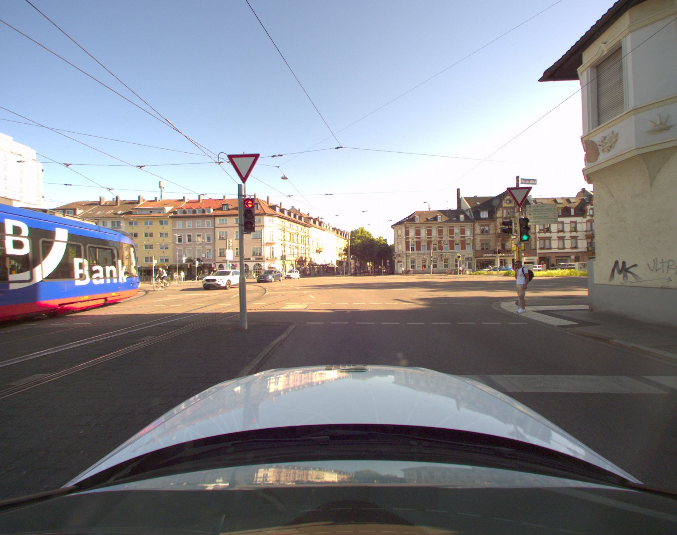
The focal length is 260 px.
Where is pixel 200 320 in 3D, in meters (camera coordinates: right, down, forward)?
(-4.02, 1.51, 7.63)

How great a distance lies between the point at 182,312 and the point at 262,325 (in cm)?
433

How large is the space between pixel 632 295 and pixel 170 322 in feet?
40.0

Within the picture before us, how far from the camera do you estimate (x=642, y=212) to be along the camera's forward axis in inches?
244

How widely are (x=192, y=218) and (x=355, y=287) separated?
54163mm

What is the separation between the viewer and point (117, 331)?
6.37 meters

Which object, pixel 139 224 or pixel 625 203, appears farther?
pixel 139 224

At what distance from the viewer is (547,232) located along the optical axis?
56.1m

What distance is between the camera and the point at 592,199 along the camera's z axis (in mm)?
7331

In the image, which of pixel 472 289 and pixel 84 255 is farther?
pixel 472 289

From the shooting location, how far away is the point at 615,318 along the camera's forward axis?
653cm

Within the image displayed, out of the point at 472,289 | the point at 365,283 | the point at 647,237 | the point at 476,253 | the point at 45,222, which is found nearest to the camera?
the point at 647,237

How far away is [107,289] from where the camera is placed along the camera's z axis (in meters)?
10.5

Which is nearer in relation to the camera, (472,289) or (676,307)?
(676,307)

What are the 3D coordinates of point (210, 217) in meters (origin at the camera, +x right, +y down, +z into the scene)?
(-28.78, -11.24, 58.68)

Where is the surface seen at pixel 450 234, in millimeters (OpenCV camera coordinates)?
(24915, -7242, 57020)

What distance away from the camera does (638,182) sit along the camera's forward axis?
620cm

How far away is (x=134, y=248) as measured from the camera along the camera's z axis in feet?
42.2

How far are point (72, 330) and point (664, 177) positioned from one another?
14.5 meters

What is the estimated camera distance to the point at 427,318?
294 inches

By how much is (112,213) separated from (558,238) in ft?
330

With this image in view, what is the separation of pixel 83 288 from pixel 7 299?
2.42 metres

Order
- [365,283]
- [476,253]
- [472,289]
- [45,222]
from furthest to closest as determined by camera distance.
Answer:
[476,253] → [365,283] → [472,289] → [45,222]
